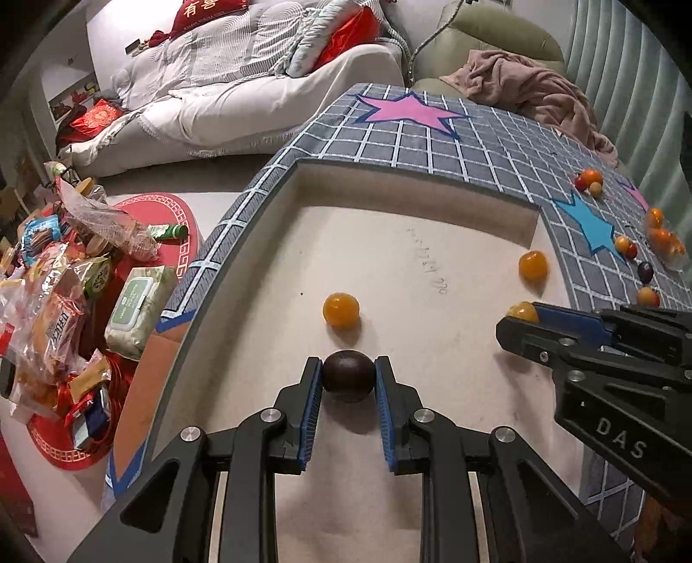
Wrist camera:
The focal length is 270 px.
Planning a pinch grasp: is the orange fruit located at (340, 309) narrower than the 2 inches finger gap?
yep

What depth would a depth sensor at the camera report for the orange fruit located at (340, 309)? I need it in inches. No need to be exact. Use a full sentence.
The distance between the lens and the orange fruit located at (340, 309) is 5 inches.

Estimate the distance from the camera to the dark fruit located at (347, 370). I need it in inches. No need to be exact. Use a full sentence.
From the viewpoint of this photo, the dark fruit located at (347, 370) is 4 inches away.

